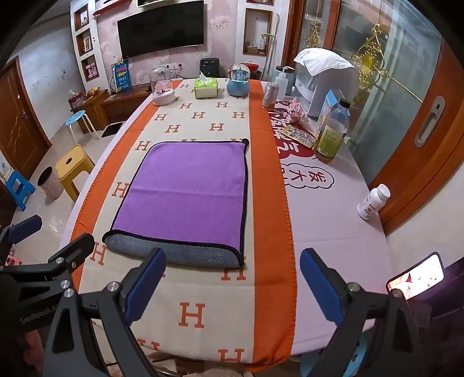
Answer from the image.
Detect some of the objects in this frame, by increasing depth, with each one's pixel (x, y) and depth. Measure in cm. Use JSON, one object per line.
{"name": "orange and beige tablecloth", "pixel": [260, 313], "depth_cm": 25.8}
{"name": "plastic bottle", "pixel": [377, 197], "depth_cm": 31.2}
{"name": "purple towel", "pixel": [187, 200], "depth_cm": 37.7}
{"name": "plastic bottle", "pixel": [335, 126], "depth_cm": 38.5}
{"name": "silver can", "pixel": [271, 89], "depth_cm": 55.4}
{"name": "plastic bottle", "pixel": [281, 80], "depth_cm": 63.6}
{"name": "green tissue box", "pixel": [209, 89], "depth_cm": 63.8}
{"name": "blue snow globe", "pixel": [238, 85], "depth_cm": 64.9}

